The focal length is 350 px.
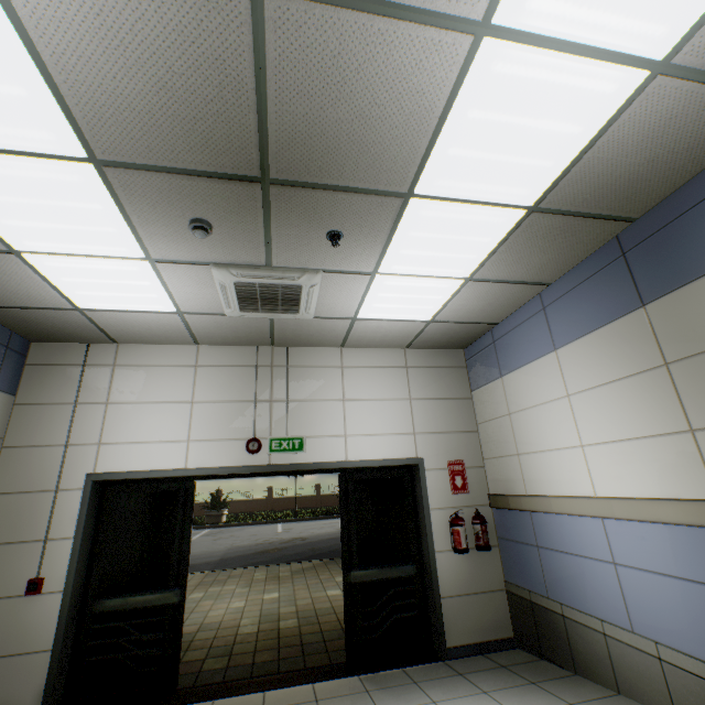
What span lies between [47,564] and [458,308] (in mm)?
5338

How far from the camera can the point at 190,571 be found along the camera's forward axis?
31.6ft

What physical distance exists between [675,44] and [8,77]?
10.6 feet

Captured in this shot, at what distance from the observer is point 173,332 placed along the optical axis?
174 inches

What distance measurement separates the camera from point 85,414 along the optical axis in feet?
14.2

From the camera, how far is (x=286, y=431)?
15.4 feet

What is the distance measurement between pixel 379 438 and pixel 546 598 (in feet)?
8.25

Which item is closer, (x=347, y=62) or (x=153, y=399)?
(x=347, y=62)

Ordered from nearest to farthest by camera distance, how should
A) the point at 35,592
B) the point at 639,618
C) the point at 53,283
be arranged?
the point at 639,618 < the point at 53,283 < the point at 35,592

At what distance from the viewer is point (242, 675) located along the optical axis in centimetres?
400

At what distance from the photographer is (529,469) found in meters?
4.15

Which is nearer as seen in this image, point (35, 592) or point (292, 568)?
point (35, 592)

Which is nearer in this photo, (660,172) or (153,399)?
(660,172)

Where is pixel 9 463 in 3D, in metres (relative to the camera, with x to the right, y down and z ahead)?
(-3.89, 1.26, 4.00)

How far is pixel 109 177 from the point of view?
2.24 metres

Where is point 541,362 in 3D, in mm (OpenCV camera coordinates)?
(2135, 118, 3984)

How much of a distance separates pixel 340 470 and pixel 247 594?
4419 millimetres

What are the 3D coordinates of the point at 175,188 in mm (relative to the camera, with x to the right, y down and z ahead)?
(-1179, -1091, 2352)

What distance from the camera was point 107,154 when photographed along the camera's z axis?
209 centimetres

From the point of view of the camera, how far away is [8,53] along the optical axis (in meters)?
1.59

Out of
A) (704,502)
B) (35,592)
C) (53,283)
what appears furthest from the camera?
(35,592)

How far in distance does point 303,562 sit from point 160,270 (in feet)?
30.7

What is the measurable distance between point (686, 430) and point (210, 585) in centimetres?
911
